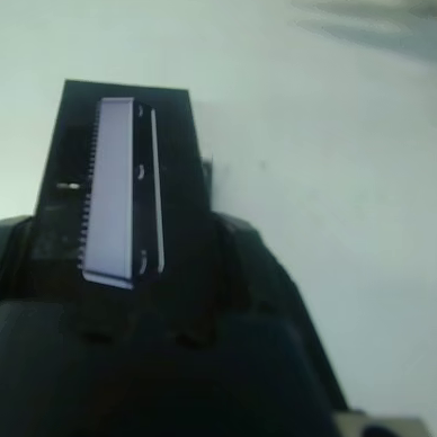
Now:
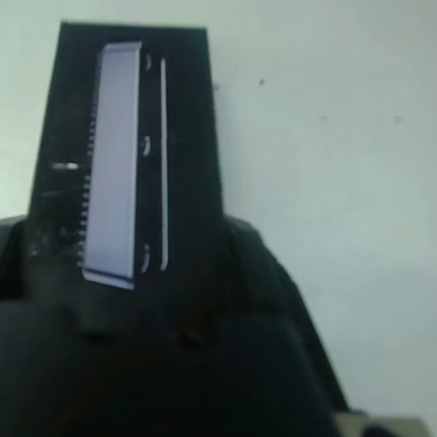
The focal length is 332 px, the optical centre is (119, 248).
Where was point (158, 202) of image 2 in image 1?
moved
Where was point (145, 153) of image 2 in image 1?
moved
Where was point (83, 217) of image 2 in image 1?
moved
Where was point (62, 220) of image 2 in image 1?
moved
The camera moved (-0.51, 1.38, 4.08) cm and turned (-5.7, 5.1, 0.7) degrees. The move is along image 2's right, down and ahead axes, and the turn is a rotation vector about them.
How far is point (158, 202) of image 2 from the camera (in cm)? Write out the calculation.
In image 1: it moved, so can't triangulate
Depth ≈ 9.7 cm
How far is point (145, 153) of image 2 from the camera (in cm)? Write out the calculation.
In image 1: it moved, so can't triangulate
Depth ≈ 10.3 cm
